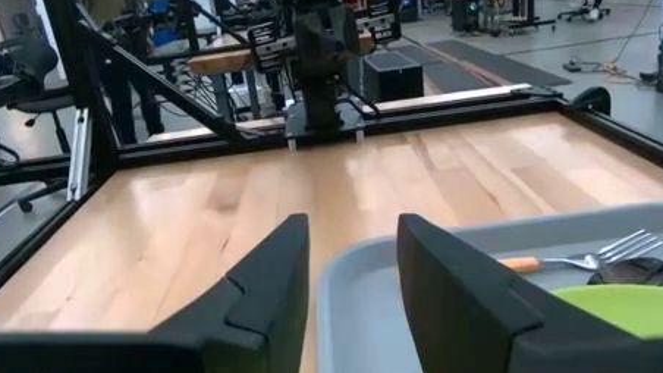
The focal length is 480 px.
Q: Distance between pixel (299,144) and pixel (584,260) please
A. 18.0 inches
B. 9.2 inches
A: A
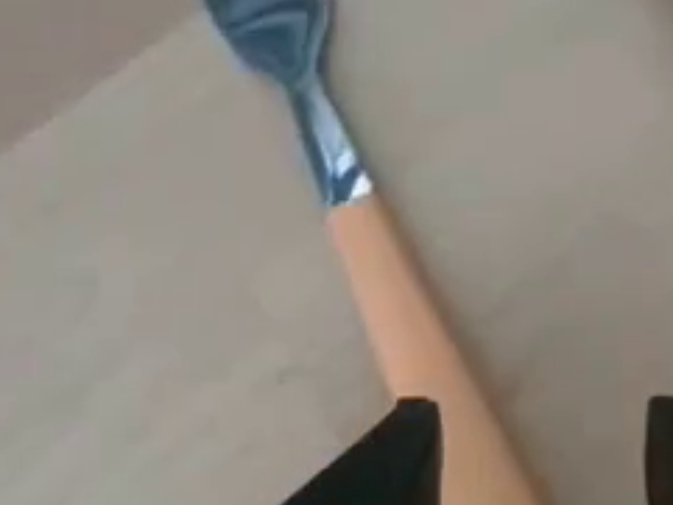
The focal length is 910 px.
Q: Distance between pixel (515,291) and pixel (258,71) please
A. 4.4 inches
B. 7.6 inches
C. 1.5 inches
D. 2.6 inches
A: D
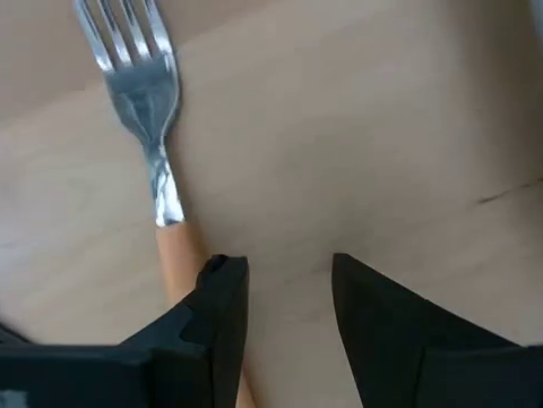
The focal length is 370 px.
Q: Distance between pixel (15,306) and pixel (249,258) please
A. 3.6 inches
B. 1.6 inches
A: A
